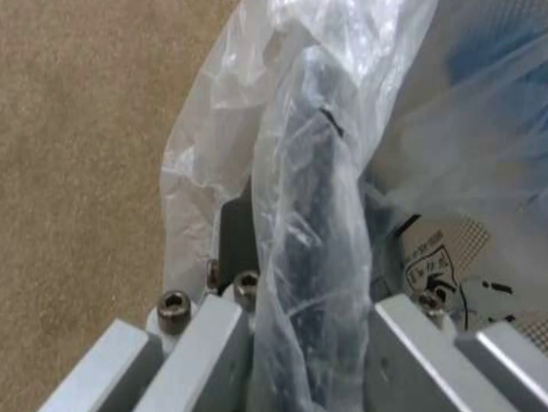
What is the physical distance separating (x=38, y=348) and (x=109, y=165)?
0.161 meters

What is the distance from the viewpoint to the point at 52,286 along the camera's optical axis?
356 millimetres

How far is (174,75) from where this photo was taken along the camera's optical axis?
0.484 m

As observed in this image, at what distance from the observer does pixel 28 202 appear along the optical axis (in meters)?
0.369

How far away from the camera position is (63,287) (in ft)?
1.178

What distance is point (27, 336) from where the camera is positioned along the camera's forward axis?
33.5cm

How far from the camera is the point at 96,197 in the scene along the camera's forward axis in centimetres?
39.8

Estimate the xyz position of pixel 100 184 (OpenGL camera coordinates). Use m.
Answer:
(-0.195, 0.018, -0.404)

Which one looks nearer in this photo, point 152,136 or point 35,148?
point 35,148

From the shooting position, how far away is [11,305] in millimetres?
337

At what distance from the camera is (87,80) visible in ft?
1.428

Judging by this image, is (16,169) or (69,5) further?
(69,5)

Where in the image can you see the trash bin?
(316, 240)

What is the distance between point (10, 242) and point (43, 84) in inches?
5.85

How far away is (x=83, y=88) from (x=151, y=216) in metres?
0.148

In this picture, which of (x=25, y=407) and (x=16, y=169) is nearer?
(x=25, y=407)

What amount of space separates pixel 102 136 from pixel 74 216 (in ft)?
0.263

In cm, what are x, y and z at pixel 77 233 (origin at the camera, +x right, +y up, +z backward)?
(-20.9, -2.2, -38.0)
